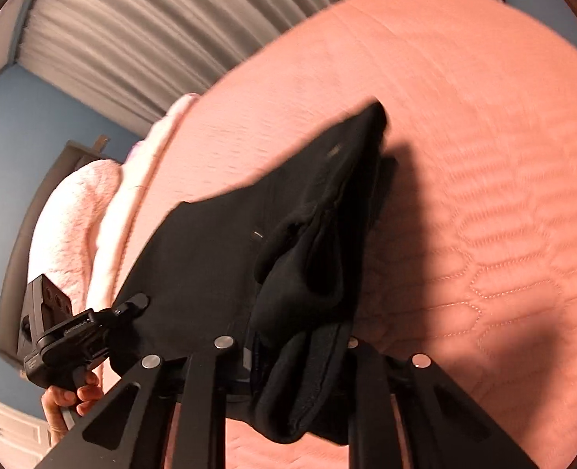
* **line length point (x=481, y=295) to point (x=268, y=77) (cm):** 58.8
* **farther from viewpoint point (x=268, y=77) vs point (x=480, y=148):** point (x=268, y=77)
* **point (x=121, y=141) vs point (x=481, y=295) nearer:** point (x=481, y=295)
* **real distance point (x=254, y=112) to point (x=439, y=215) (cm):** 39.3
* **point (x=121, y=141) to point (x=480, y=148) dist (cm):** 226.9
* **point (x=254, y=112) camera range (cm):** 43.8
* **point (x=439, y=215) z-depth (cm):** 17.1
